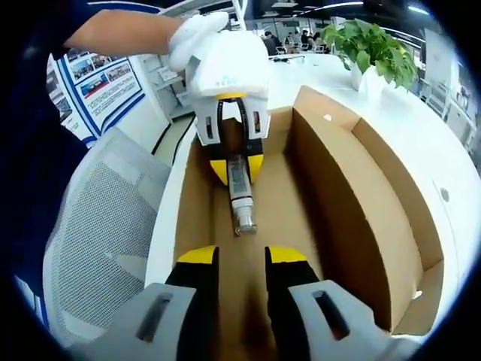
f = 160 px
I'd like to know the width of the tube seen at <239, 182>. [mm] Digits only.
28
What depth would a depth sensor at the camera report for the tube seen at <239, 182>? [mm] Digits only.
210
